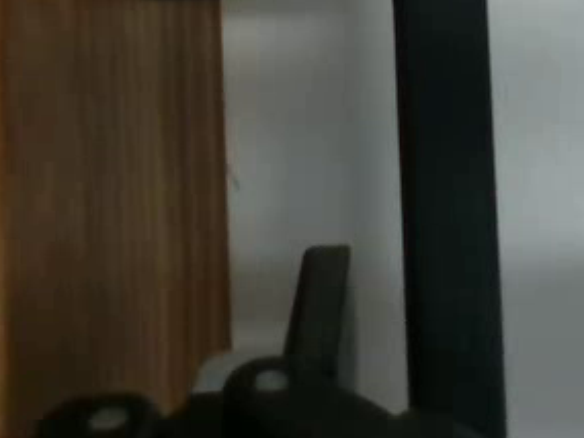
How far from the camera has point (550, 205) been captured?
24.8 cm

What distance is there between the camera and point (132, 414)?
0.133 metres

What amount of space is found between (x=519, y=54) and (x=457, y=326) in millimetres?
78

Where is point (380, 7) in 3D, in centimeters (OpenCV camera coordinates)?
(1.8, -4.4, 25.5)

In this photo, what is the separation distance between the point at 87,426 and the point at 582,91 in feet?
0.482

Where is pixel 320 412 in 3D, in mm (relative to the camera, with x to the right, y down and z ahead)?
(3, 20, 130)

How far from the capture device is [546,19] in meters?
0.247

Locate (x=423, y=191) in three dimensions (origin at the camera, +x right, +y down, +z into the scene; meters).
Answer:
(0.020, -0.004, 0.191)

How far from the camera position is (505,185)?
25.0 cm

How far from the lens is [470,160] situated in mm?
190

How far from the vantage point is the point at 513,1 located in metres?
0.249

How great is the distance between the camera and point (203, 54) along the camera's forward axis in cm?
24.8

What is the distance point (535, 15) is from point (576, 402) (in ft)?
0.258

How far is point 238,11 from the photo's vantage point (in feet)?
0.861

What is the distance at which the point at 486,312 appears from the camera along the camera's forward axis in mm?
193
